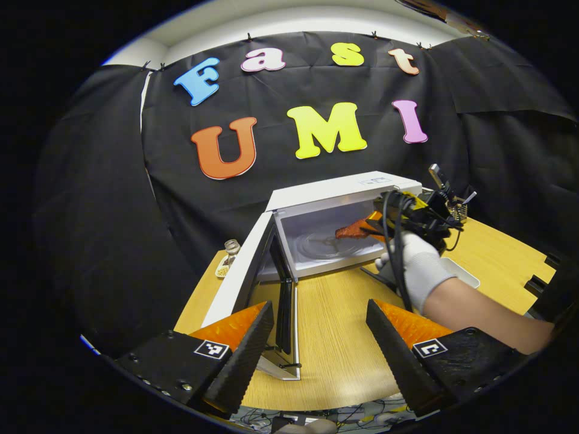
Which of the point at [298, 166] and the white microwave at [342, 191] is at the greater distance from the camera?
The point at [298, 166]
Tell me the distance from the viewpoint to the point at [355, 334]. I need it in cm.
29.8 centimeters
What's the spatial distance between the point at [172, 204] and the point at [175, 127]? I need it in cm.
41.2 centimeters
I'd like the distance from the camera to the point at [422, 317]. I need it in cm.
8.8 centimeters
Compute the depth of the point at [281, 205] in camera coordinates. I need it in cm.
44.4 centimeters
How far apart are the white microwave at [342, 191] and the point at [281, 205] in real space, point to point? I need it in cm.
15.4 centimeters
